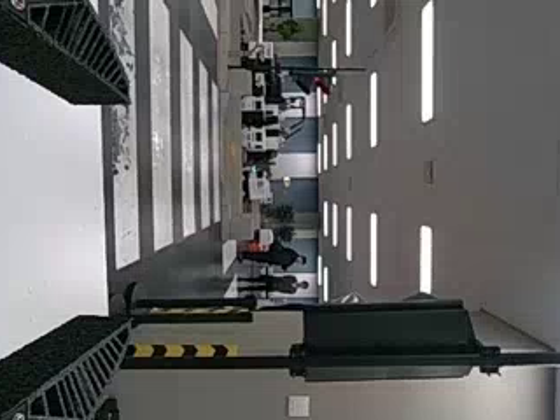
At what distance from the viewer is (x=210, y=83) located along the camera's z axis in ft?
18.826

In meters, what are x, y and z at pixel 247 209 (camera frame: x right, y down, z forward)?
(-0.864, -0.022, 10.102)

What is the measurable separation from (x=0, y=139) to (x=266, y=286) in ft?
30.731

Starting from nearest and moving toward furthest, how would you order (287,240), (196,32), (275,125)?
(196,32), (275,125), (287,240)

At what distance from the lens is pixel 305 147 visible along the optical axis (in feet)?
42.729

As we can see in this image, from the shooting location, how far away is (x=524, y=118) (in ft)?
8.423

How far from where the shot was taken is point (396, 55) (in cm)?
535.3

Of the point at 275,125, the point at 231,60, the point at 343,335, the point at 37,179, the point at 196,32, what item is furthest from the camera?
the point at 275,125

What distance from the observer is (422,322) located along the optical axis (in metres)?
1.638

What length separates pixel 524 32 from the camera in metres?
2.561

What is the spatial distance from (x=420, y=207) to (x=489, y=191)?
1448mm

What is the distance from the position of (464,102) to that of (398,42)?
92.69 inches

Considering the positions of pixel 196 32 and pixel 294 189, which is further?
pixel 294 189

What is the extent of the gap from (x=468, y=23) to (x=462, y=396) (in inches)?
117.28

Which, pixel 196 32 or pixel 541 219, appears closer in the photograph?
pixel 541 219

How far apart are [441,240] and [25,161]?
3961mm

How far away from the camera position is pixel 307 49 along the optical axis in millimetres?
12726

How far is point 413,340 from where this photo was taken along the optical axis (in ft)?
5.288

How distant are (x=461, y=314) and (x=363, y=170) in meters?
6.012

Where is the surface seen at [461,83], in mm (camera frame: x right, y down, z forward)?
(1642, -1153, 3455)

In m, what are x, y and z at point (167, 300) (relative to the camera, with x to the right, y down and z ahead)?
(-0.819, 0.654, 2.741)

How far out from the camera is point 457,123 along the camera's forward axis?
3.537 meters

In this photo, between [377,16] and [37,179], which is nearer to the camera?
[37,179]
